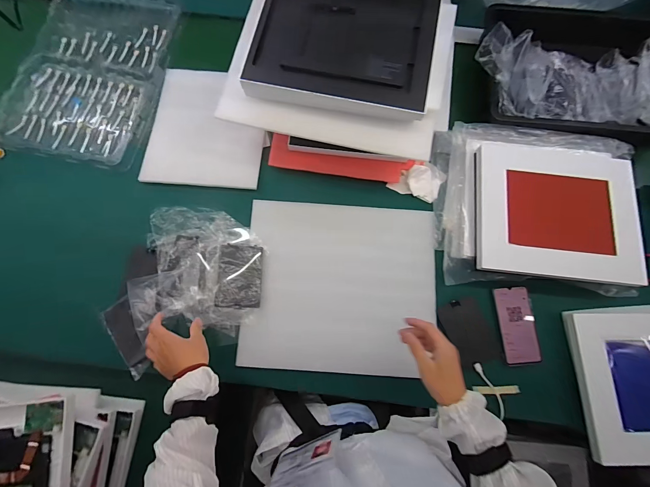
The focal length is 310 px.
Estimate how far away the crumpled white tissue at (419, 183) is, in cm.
66.4
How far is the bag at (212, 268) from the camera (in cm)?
59.6
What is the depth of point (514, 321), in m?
0.593
